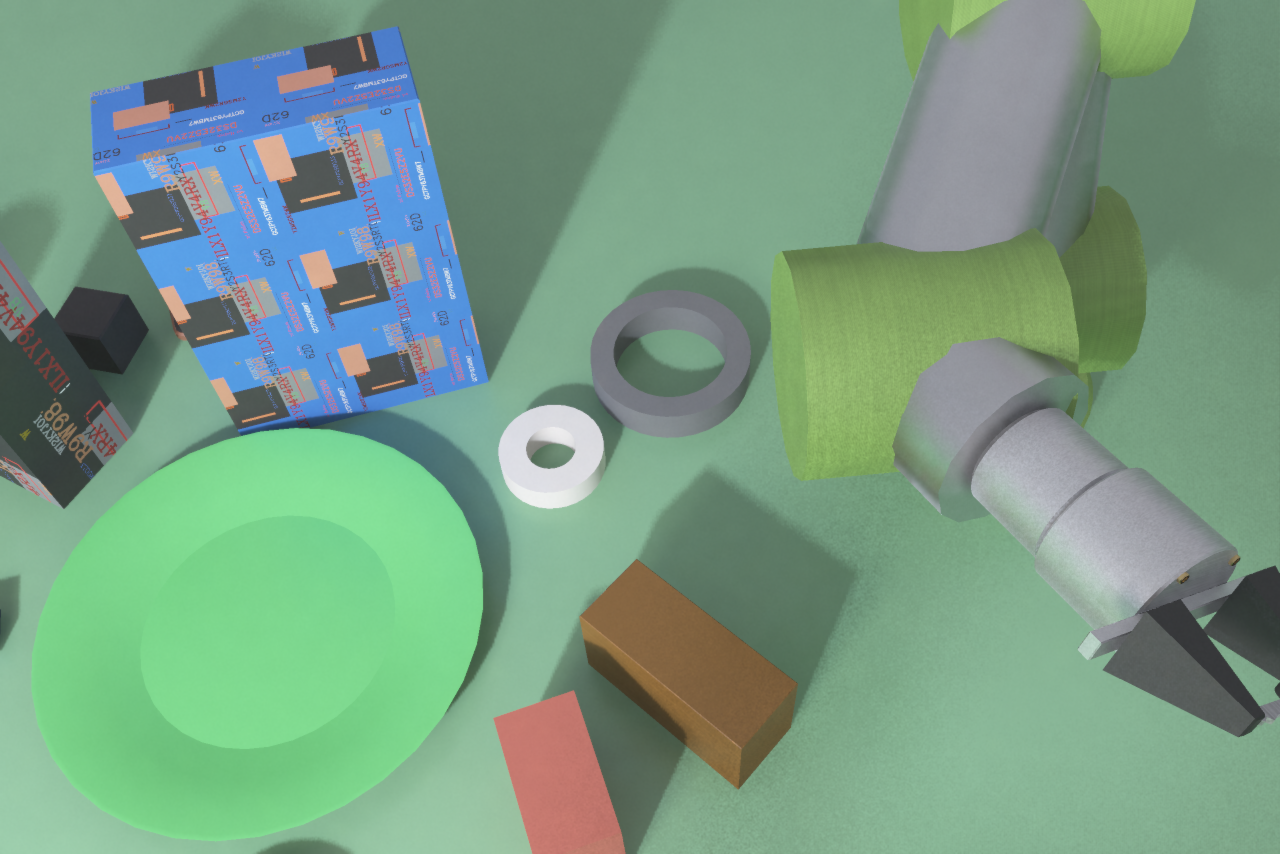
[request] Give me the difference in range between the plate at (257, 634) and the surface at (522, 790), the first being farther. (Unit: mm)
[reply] Around 126 millimeters.
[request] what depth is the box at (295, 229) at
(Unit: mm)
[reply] Around 667 millimeters.
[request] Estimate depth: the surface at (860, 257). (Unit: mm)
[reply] Around 530 millimeters.
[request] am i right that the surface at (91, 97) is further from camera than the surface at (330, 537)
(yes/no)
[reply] No.
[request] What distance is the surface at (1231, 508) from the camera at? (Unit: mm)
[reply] Around 743 millimeters.
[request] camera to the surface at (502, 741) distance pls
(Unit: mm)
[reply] Around 607 millimeters.
